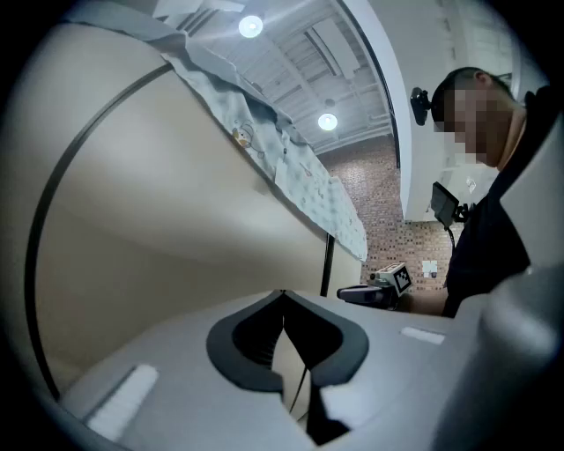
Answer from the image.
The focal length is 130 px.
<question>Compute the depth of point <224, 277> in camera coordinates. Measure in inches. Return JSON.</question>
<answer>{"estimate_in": 10.4}</answer>
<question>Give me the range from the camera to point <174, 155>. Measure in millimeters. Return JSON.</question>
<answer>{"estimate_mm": 203}</answer>
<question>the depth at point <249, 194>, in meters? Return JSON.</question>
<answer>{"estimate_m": 0.334}</answer>
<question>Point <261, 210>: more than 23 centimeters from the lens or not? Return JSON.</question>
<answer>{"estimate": true}</answer>
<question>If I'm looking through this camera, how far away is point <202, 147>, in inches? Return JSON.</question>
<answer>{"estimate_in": 9.6}</answer>
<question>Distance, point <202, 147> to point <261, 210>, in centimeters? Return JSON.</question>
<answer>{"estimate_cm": 21.2}</answer>
